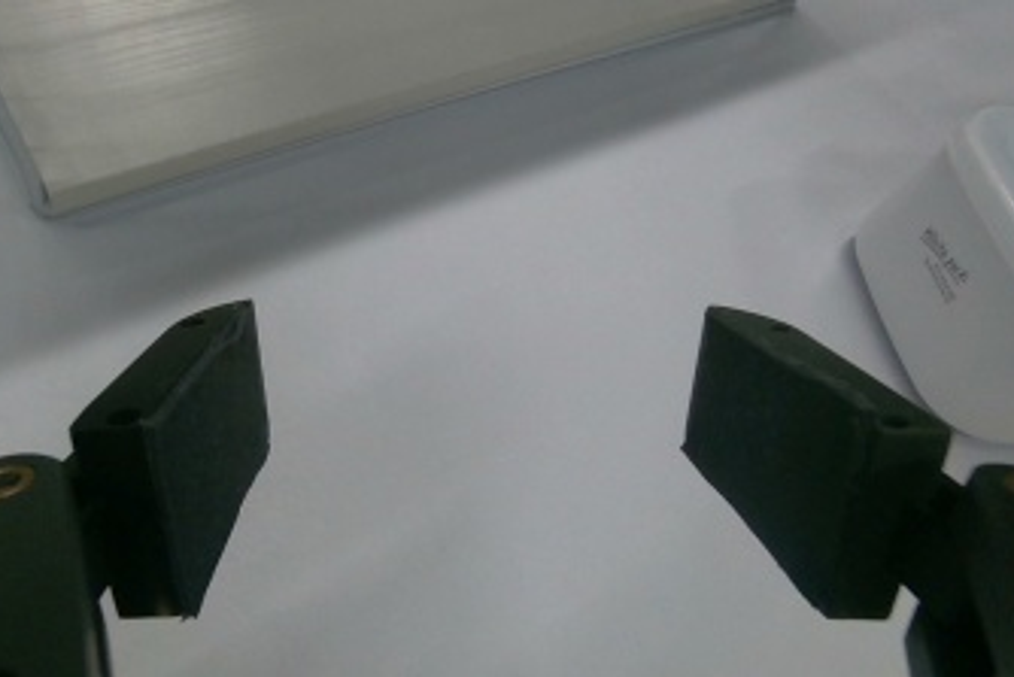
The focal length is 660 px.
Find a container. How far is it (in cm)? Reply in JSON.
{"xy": [985, 274], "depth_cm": 20.6}
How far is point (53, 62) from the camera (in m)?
0.222
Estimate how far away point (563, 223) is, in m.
0.252
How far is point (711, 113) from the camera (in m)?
0.305
